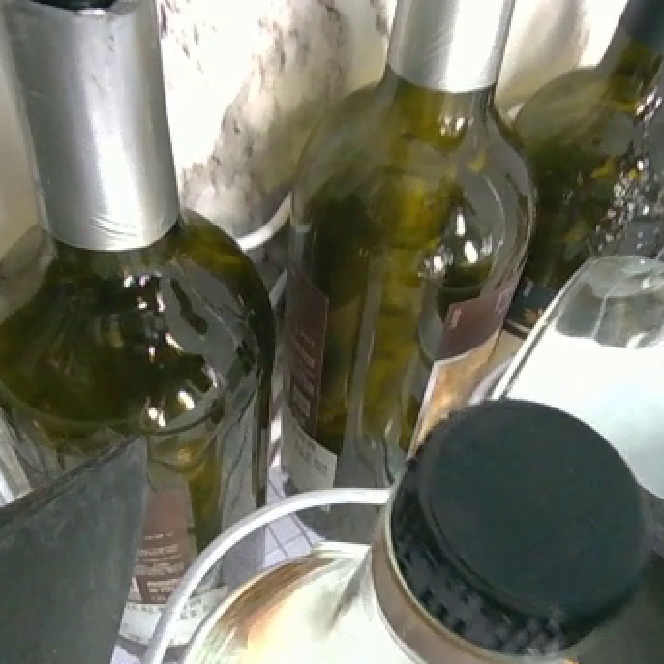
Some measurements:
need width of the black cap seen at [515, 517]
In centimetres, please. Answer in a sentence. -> The width of the black cap seen at [515, 517] is 2.7 cm.
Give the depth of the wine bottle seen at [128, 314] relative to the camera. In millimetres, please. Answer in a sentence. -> Measured from the camera, the wine bottle seen at [128, 314] is 165 mm away.
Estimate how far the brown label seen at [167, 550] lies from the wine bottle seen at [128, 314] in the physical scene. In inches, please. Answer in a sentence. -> A straight line from the wine bottle seen at [128, 314] to the brown label seen at [167, 550] would be 3.3 in long.
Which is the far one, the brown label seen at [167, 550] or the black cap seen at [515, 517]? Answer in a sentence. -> Out of the brown label seen at [167, 550] and the black cap seen at [515, 517], the one further from the camera is the brown label.
